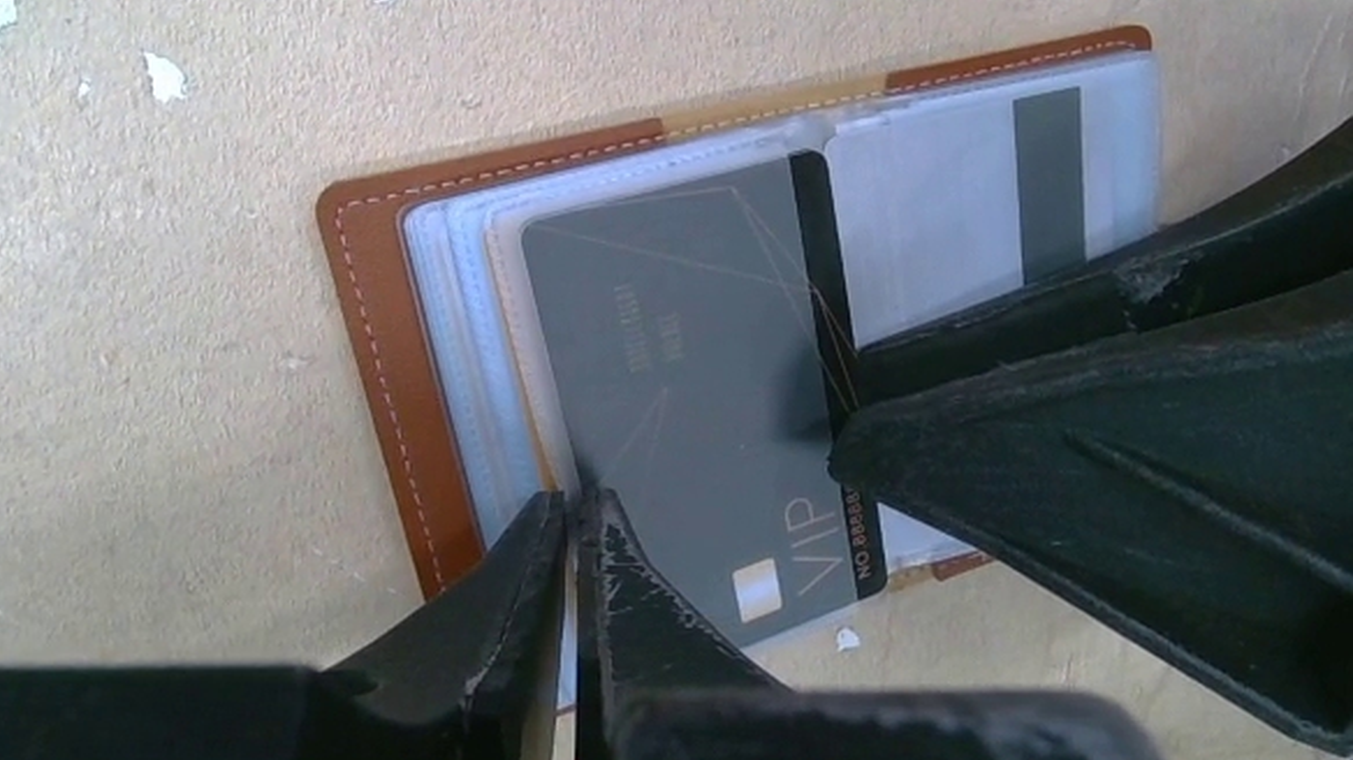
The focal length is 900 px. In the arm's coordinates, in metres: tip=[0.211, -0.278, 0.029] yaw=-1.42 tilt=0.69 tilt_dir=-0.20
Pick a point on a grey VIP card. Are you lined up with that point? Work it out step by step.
Grey VIP card: at (682, 376)
Where the gripper would land if lowered straight down: (552, 478)
Gap right in the picture ≈ 0.021 m
Gap up in the picture ≈ 0.019 m
Picture right, in the arm's axes = (cos(yaw), sin(yaw)) = (cos(-1.42), sin(-1.42)) = (0.150, -0.989)
Picture up, in the arm's axes = (-sin(yaw), cos(yaw)) = (0.989, 0.150)
Move = gap right * picture right + gap up * picture up = 0.021 * (0.150, -0.989) + 0.019 * (0.989, 0.150) = (0.022, -0.018) m
New position = tip + move = (0.211, -0.278) + (0.022, -0.018) = (0.233, -0.296) m
Length of the move = sqrt(0.022^2 + (-0.018)^2) = 0.028 m
Lined up (within 0.02 m)? 0.028 >= 0.02, so no
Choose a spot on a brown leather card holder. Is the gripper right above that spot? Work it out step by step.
Brown leather card holder: at (369, 353)
Where the gripper would land if lowered straight down: (552, 478)
Gap right in the picture ≈ -0.031 m
Gap up in the picture ≈ 0.025 m
Picture right, in the arm's axes = (cos(yaw), sin(yaw)) = (cos(-1.42), sin(-1.42)) = (0.150, -0.989)
Picture up, in the arm's axes = (-sin(yaw), cos(yaw)) = (0.989, 0.150)
Move = gap right * picture right + gap up * picture up = -0.031 * (0.150, -0.989) + 0.025 * (0.989, 0.150) = (0.020, 0.034) m
New position = tip + move = (0.211, -0.278) + (0.020, 0.034) = (0.231, -0.244) m
Length of the move = sqrt(0.020^2 + 0.034^2) = 0.039 m
Lined up (within 0.02 m)? 0.039 >= 0.02, so no
